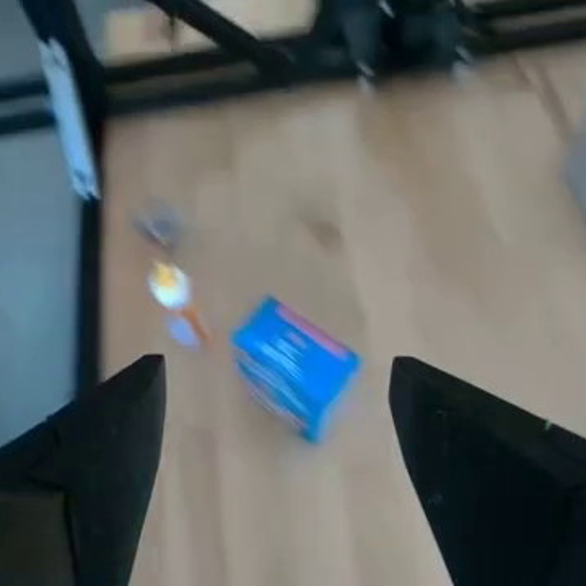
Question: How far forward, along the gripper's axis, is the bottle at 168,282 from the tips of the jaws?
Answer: 27.4 cm

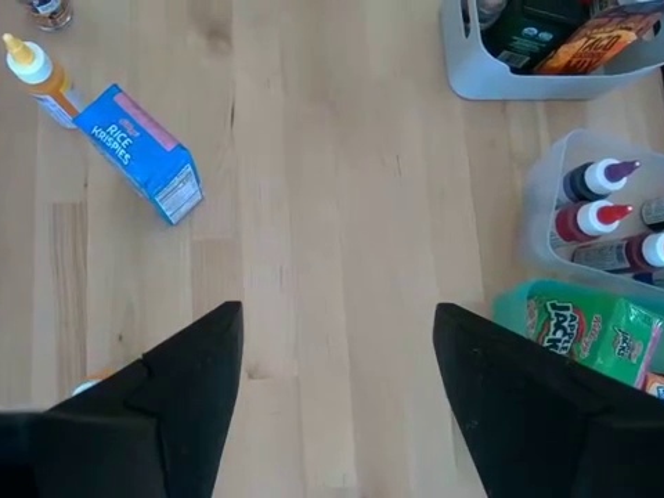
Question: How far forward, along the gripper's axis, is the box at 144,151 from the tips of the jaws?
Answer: 21.0 cm

